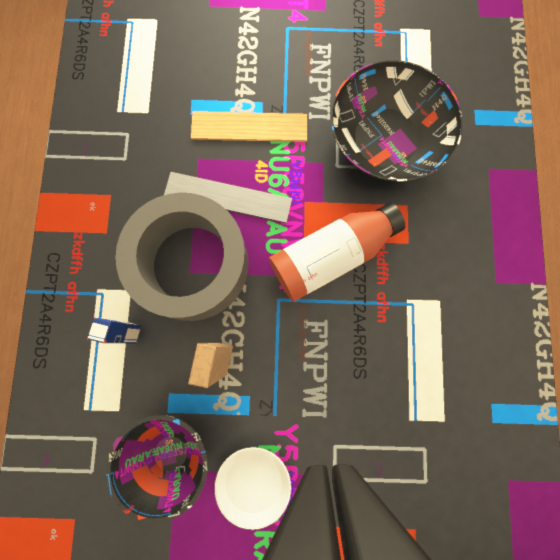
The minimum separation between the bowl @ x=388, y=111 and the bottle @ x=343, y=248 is 2 centimetres.
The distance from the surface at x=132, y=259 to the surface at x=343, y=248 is 18 centimetres.
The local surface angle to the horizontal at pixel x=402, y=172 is 43°.
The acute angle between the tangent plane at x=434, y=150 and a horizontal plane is 44°.
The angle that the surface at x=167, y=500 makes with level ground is 62°.
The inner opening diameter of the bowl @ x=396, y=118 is 12 centimetres.
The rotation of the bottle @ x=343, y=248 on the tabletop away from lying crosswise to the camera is 29°.
